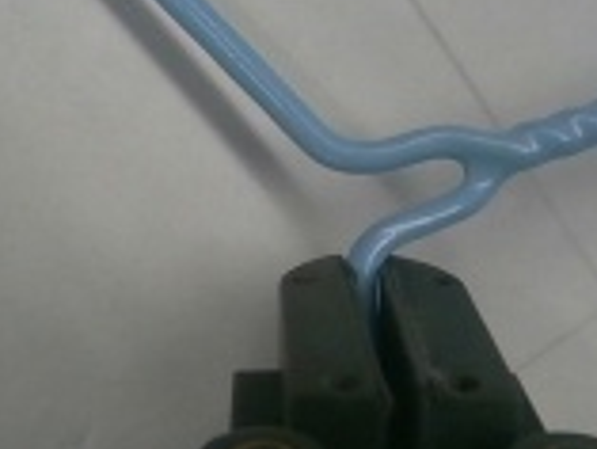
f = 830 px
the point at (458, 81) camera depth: 124 millimetres
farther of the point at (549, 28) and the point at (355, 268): the point at (549, 28)
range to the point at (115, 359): 114 millimetres
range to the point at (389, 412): 79 millimetres
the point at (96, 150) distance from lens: 119 millimetres
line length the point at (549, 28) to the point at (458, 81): 17 millimetres
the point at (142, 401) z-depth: 114 millimetres
